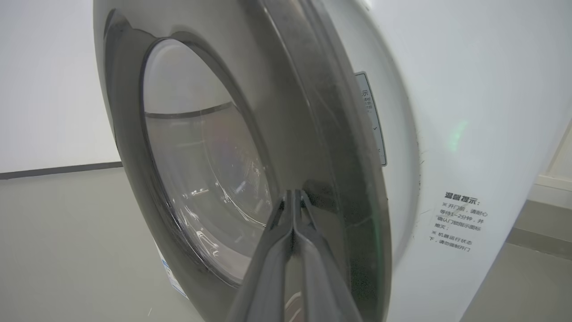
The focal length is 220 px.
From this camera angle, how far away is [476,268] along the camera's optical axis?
0.592 feet

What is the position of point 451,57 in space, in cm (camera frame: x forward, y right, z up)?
(14.4, 11.4, 8.3)

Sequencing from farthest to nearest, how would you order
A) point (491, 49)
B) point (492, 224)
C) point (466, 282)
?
point (466, 282)
point (492, 224)
point (491, 49)

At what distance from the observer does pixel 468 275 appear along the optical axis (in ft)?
0.61

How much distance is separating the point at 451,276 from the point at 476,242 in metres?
0.04

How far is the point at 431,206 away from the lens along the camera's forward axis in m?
0.19

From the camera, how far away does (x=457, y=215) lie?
0.18 m

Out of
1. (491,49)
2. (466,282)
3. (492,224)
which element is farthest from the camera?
(466,282)

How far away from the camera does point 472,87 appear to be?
143mm

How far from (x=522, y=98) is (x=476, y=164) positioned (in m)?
0.05

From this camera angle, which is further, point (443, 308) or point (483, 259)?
point (443, 308)

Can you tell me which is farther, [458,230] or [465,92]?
[458,230]

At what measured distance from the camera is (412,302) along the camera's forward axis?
0.758 feet

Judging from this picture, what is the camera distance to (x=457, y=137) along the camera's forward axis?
6.40 inches

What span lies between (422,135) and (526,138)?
0.06m

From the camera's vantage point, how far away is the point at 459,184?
0.17 metres

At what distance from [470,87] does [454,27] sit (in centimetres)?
4.0

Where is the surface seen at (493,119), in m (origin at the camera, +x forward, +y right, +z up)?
(0.142, 0.141, 0.041)

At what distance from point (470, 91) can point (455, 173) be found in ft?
0.21

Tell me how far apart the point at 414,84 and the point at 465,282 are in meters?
0.18

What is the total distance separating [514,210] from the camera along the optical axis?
14.9 cm

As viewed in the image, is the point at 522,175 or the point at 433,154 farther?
the point at 433,154

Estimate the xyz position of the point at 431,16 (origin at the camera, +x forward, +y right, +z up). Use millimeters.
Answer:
(141, 99, 110)
